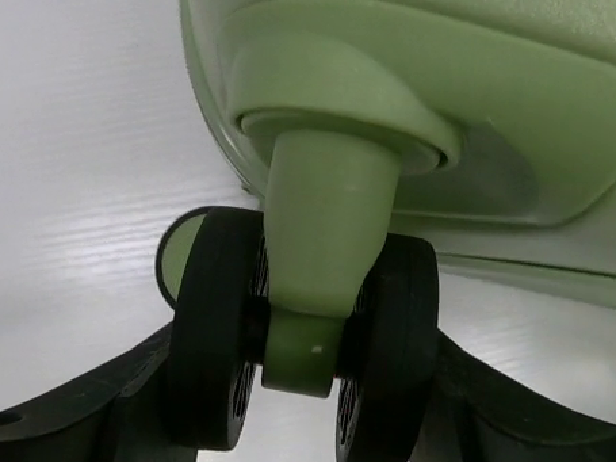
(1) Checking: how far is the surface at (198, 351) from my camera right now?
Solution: 9.7 cm
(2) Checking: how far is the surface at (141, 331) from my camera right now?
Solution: 28.6 cm
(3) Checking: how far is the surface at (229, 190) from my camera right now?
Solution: 29.2 cm
